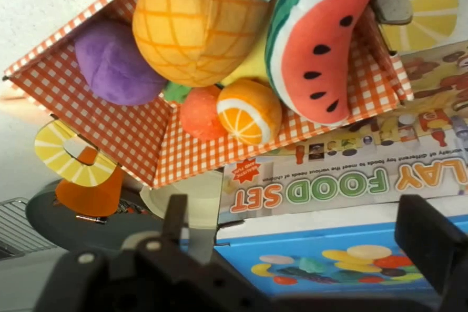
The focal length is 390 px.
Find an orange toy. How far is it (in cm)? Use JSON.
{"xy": [200, 13], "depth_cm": 22.4}
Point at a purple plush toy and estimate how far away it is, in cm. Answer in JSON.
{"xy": [122, 79], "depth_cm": 31.6}
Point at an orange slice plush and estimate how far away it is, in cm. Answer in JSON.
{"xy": [248, 104], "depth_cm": 30.0}
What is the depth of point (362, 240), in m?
0.282
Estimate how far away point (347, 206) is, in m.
0.288
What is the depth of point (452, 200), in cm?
25.8
